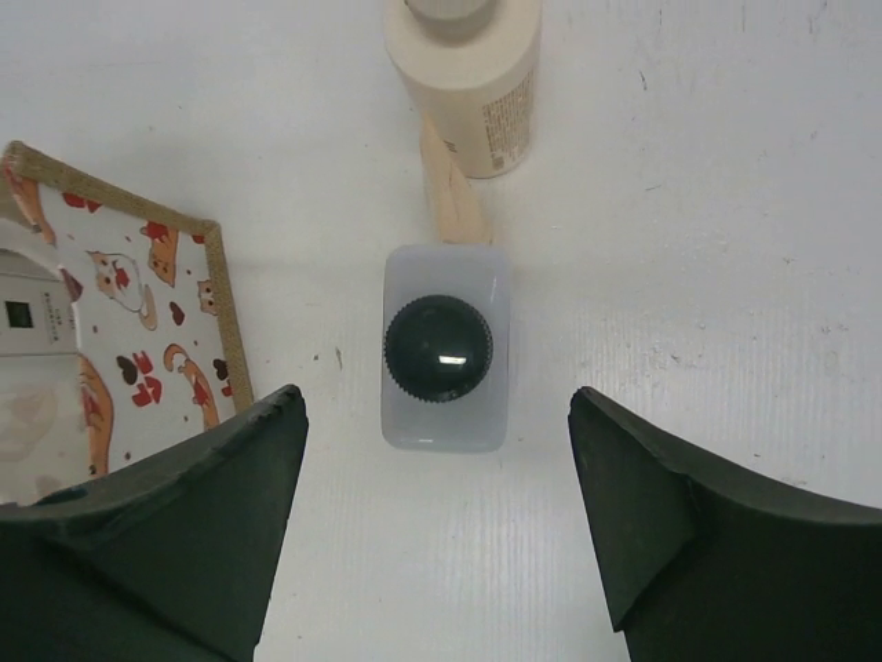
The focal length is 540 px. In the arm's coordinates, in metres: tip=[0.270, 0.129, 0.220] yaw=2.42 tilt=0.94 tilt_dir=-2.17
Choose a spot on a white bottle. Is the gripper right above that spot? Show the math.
White bottle: at (463, 55)
Spot straight below the gripper: (449, 394)
Gap right in the image ≈ -0.001 m
Gap up in the image ≈ 0.135 m
Image right, in the arm's axes = (cos(yaw), sin(yaw)) = (cos(2.42), sin(2.42)) = (-0.751, 0.661)
Image up, in the arm's axes = (-sin(yaw), cos(yaw)) = (-0.661, -0.751)
Move = gap right × image right + gap up × image up = -0.001 × (-0.751, 0.661) + 0.135 × (-0.661, -0.751) = (-0.088, -0.102) m
Target = tip + move = (0.270, 0.129) + (-0.088, -0.102) = (0.182, 0.027) m
Distance to move = √((-0.088)² + (-0.102)²) = 0.135 m
Lined up (within 0.02 m)? 0.135 ≥ 0.02, so no
